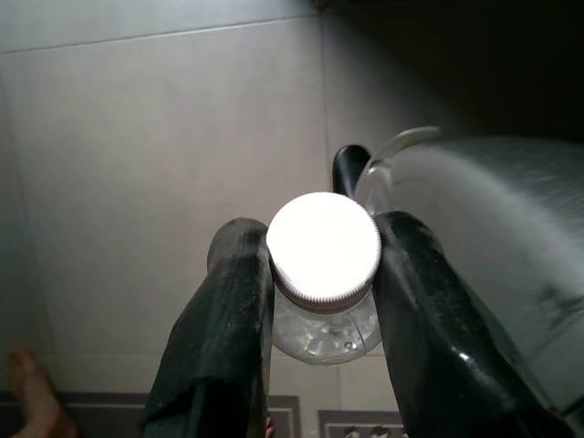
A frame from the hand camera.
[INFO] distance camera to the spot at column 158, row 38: 606 mm
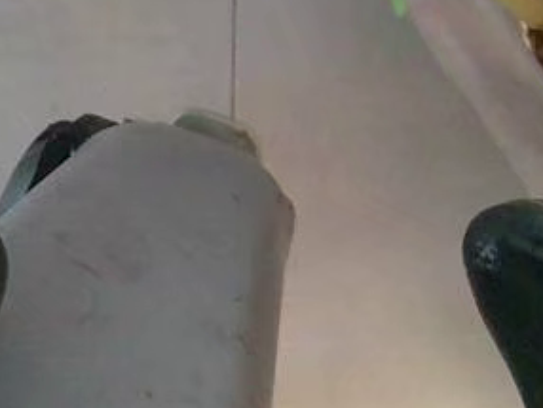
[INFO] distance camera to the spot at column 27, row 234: 124 mm
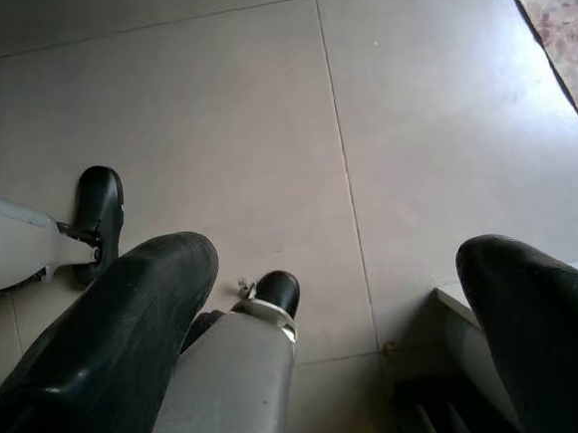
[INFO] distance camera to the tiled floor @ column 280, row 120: 646 mm
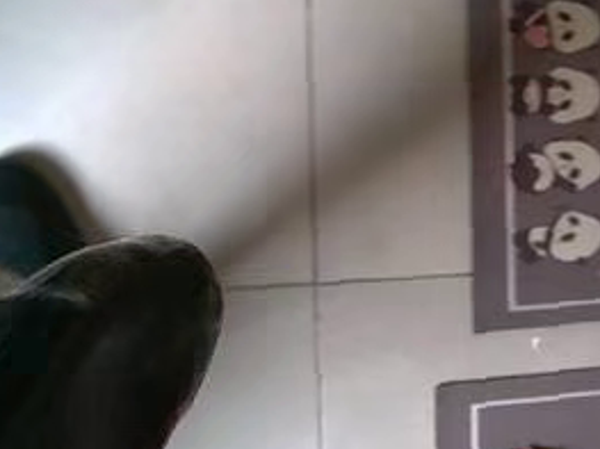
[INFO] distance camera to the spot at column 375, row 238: 640 mm
